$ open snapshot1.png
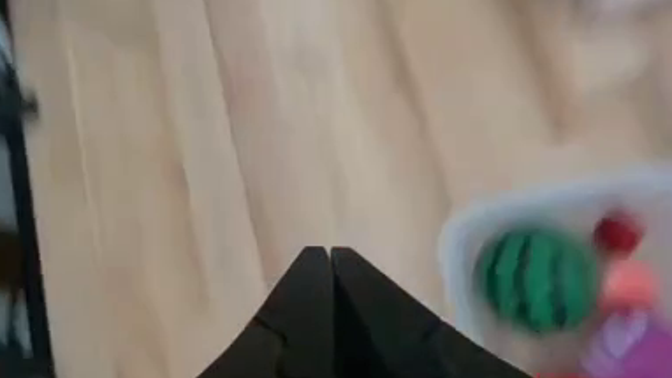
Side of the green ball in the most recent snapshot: right.
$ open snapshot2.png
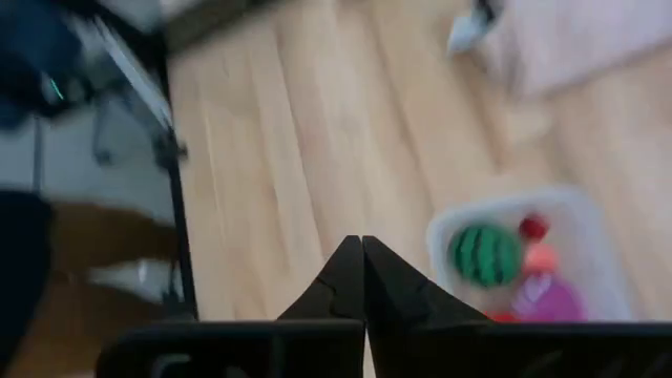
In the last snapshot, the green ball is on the right.
